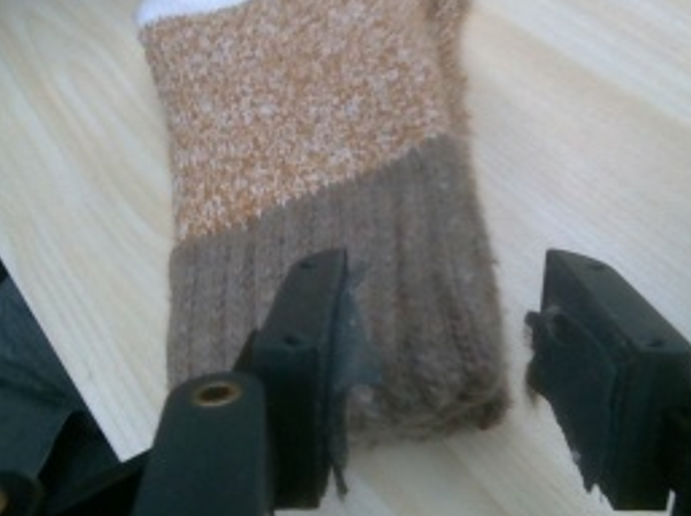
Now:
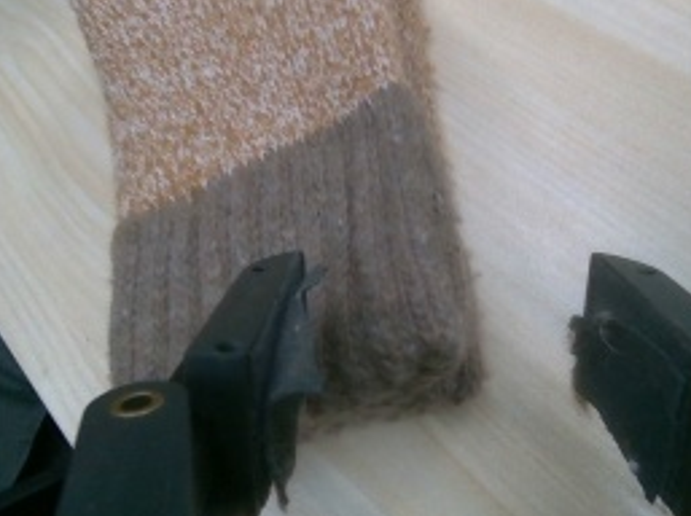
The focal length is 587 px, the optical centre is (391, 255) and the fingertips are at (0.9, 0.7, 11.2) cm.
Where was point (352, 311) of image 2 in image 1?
[400, 340]
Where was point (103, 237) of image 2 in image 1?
[153, 253]
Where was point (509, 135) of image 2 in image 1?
[537, 183]
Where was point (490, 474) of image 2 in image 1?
[507, 494]
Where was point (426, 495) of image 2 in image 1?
[446, 511]
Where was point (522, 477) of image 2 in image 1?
[537, 499]
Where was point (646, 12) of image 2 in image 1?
[668, 76]
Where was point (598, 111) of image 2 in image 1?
[620, 165]
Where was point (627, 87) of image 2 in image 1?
[648, 145]
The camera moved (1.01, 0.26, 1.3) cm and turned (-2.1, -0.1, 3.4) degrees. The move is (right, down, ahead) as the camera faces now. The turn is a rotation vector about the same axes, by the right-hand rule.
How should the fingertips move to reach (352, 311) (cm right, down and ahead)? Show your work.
Match in image 1: (400, 340)
Lens distortion: small
Corrected for the turn = (400, 340) rotated by (2.1, 0.1, -3.4) degrees = (405, 317)
Shift in x = 405 - 352 = 53 px
Pixels from centre = 405 - 391 = 14 px
Depth = (focal length * move right - pixels from centre * move ahead) / shift = (587 * 1.01 - 14 * 1.3) / 53 = (592.87 - 18.2) / 53 = 574.67 / 53 = 10.8 cm
Right of the camera = (x - centre x) * depth / focal length = (352 - 391) * 10.8 / 587 = -0.7 cm
Down from the camera = (y - centre y) * depth / focal length = (311 - 255) * 10.8 / 587 = 1.0 cm
Offset = (right, down, depth) - fingertips = (-0.7, 1.0, 10.8) - (0.9, 0.7, 11.2) = (-1.6, 0.3, -0.4) cm
Would closing now pinch that exact spot? yes
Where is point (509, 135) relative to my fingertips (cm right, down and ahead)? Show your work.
Match in image 1: (537, 183)
Lens distortion: small
Corrected for the turn = (537, 183) rotated by (2.1, 0.1, -3.4) degrees = (534, 152)
Shift in x = 534 - 509 = 25 px
Pixels from centre = 534 - 391 = 143 px
Depth = (focal length * move right - pixels from centre * move ahead) / shift = (587 * 1.01 - 143 * 1.3) / 25 = (592.87 - 185.9) / 25 = 406.97 / 25 = 16.3 cm
Right of the camera = (x - centre x) * depth / focal length = (509 - 391) * 16.3 / 587 = 3.3 cm
Down from the camera = (y - centre y) * depth / focal length = (135 - 255) * 16.3 / 587 = -3.3 cm
Offset = (right, down, depth) - fingertips = (3.3, -3.3, 16.3) - (0.9, 0.7, 11.2) = (2.4, -4.0, 5.1) cm
Would closing now pinch that exact spot? no
